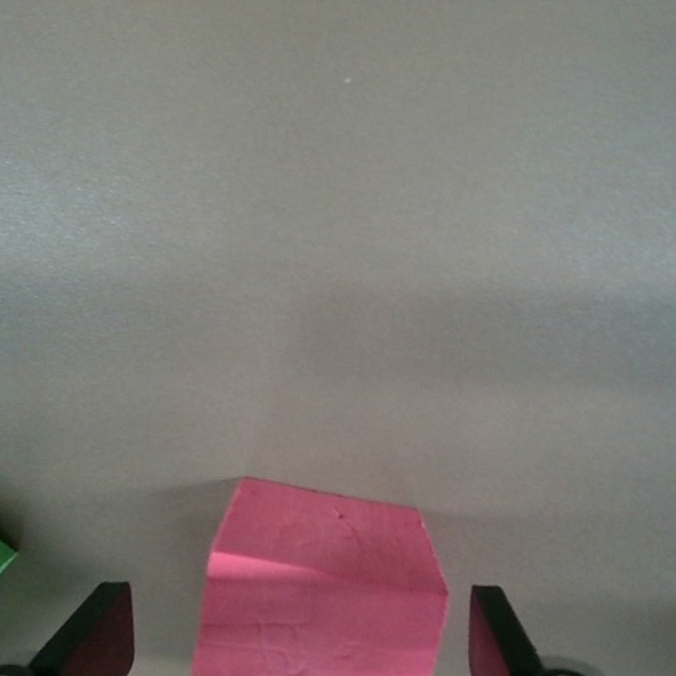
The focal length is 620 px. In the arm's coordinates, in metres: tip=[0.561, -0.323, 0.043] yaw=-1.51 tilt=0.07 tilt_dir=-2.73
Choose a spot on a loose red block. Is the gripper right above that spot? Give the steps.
Loose red block: at (320, 641)
Where the gripper would land: (300, 624)
Offset right in the picture ≈ 0.005 m
Offset up in the picture ≈ 0.001 m
Picture right, in the arm's axes = (cos(yaw), sin(yaw)) = (cos(-1.51), sin(-1.51)) = (0.061, -0.998)
Picture up, in the arm's axes = (-sin(yaw), cos(yaw)) = (0.998, 0.061)
Move = offset right × picture right + offset up × picture up = 0.005 × (0.061, -0.998) + 0.001 × (0.998, 0.061) = (0.001, -0.005) m
Target = tip + move = (0.561, -0.323) + (0.001, -0.005) = (0.562, -0.328) m
Distance to move = √(0.001² + (-0.005)²) = 0.005 m
Lined up (within 0.02 m)? 0.005 < 0.02, so yes
